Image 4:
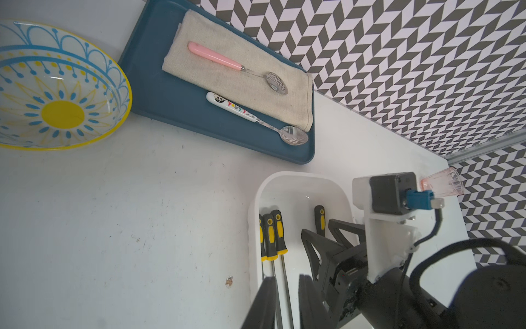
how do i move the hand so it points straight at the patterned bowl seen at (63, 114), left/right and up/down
24.9 cm to the left and 4.9 cm up
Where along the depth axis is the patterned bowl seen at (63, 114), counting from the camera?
21.7 cm
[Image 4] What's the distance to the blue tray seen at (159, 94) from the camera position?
27.8 cm
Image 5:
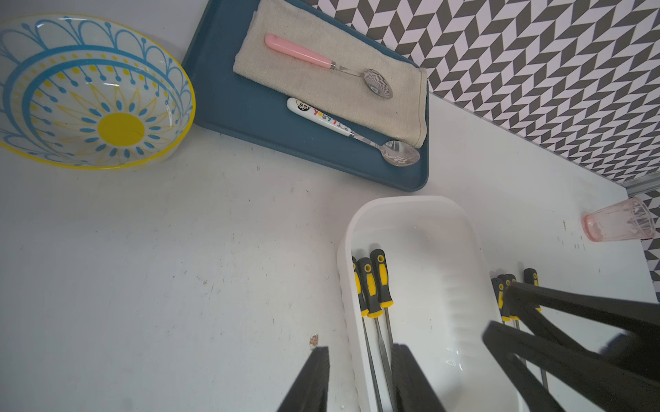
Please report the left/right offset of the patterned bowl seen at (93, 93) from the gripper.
24.0 cm to the left
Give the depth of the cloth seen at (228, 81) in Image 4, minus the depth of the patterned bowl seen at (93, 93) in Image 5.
11.0 cm
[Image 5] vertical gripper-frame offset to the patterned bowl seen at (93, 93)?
8.8 cm up
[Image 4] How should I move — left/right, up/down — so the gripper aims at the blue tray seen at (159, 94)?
17.4 cm to the left and 6.3 cm up
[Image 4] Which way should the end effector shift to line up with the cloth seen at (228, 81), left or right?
left
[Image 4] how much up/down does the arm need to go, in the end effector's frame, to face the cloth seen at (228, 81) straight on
7.7 cm up
